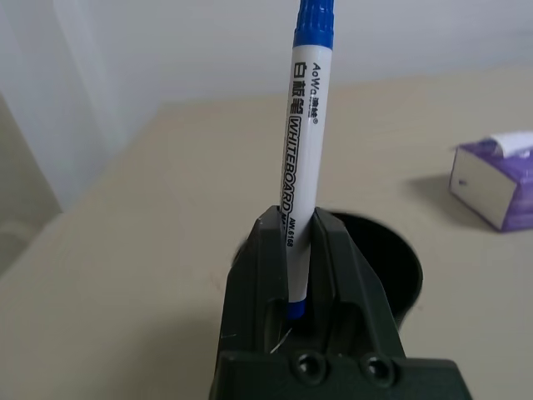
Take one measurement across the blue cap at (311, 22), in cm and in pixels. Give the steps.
Real span ≈ 1.2 cm
Edge pixels: (297, 22), (333, 24)
Span in pixels = √((333 − 297)² + (24 − 22)²) = 36 px
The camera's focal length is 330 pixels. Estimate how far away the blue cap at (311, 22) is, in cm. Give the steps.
Distance = focal length × real span / span in pixels = 330 × 1.2 / 36 = 11.0 cm
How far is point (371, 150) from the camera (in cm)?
52.5
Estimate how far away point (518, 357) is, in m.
0.223
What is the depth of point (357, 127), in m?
0.617
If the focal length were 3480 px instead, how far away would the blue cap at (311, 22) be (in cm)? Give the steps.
Distance = focal length × real span / span in pixels = 3480 × 1.2 / 36 = 116.0 cm
